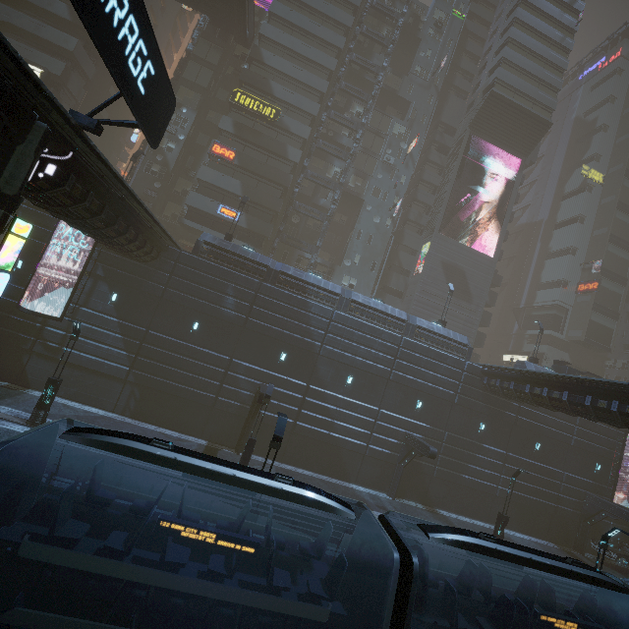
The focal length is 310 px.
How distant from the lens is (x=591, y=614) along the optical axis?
8938mm

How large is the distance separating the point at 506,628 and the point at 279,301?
1974 cm

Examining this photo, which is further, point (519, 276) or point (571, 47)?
point (519, 276)

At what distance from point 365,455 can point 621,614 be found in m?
16.1

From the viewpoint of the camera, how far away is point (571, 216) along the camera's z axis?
5531 centimetres

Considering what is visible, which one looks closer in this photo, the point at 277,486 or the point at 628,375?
the point at 277,486

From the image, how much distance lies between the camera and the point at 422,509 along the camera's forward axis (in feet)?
77.7

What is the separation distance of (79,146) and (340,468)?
78.5 feet

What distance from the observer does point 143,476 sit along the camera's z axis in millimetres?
15055

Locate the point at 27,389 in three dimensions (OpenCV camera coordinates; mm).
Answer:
(-18253, 4774, 19969)

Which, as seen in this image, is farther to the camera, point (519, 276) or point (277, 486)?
point (519, 276)

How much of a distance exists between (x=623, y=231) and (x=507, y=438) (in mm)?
49334

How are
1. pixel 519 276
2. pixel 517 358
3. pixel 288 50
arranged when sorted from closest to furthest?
pixel 288 50 → pixel 517 358 → pixel 519 276

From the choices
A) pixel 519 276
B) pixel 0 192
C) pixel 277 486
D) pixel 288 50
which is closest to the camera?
pixel 277 486

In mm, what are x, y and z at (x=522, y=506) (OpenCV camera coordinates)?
(17535, 16209, 26531)

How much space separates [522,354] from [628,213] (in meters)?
28.5

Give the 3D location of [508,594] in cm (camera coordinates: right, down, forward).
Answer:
(549, 791, 890)

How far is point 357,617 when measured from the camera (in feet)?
23.1

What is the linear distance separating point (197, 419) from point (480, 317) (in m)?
34.2

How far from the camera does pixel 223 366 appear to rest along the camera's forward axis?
22453 mm

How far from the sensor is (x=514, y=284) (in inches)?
2458

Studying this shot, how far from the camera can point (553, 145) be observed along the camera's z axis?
217 ft

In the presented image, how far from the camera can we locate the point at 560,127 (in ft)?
217
